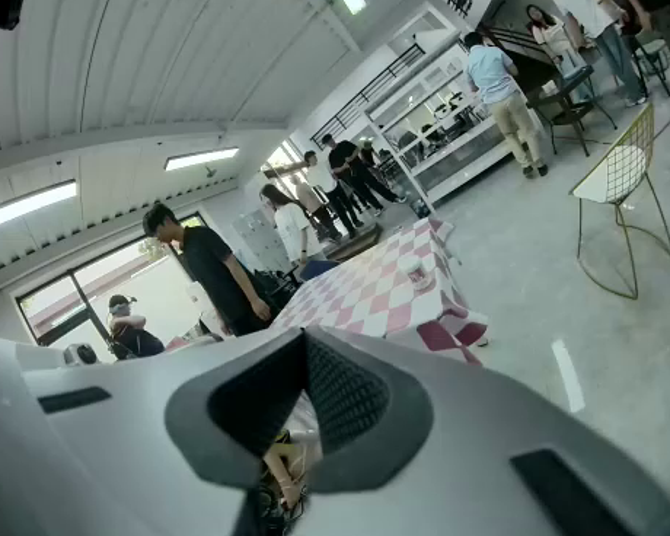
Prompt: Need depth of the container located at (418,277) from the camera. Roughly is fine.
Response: 54 centimetres.

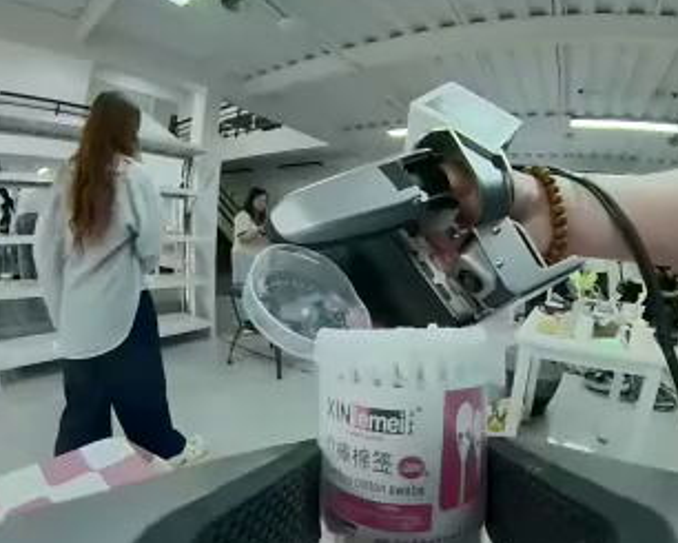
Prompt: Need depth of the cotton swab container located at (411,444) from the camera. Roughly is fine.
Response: 8 centimetres.

